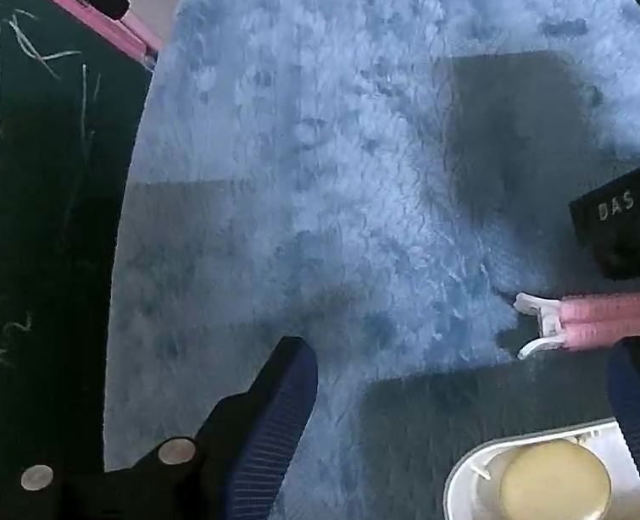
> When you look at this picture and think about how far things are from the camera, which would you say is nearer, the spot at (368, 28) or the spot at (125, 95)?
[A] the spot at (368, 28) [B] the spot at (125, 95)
A
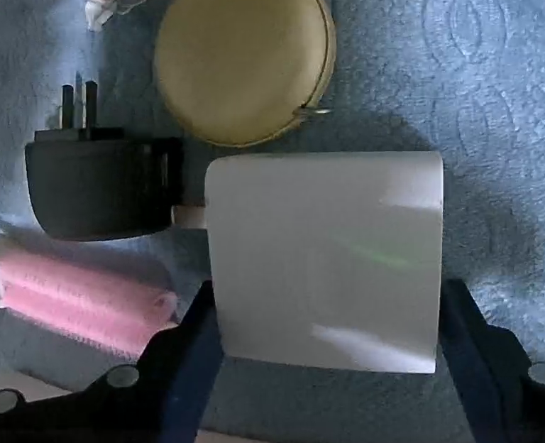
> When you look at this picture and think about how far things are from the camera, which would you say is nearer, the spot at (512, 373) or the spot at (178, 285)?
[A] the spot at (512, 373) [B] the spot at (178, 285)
A
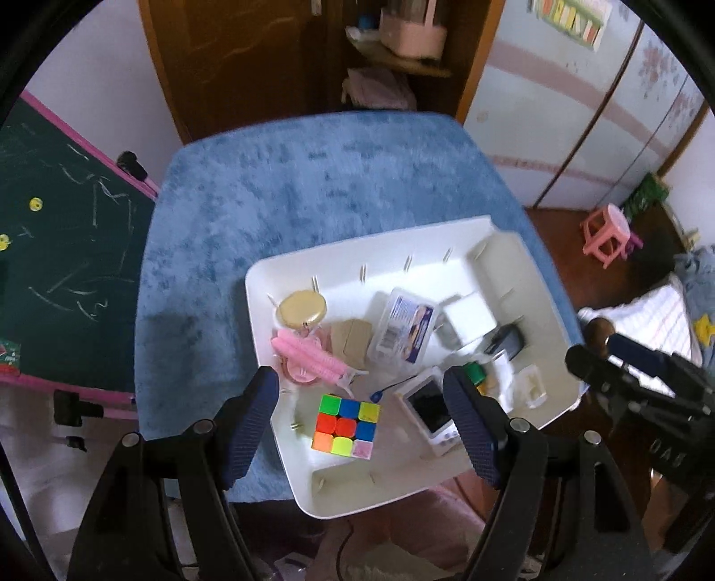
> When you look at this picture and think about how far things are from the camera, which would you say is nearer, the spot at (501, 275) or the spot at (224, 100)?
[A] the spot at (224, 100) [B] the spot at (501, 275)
B
